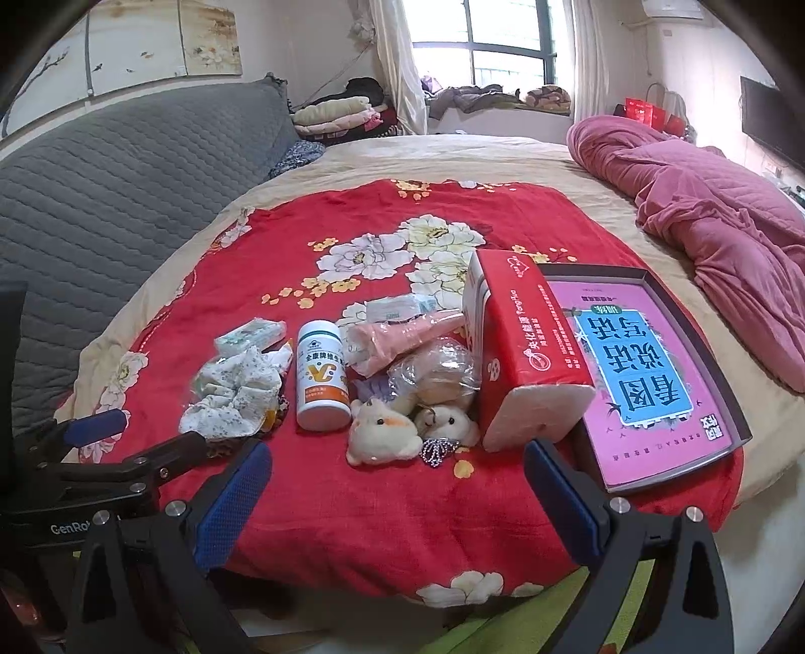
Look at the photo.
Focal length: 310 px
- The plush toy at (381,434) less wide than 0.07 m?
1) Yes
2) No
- 1)
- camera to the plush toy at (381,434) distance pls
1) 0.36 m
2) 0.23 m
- 2)
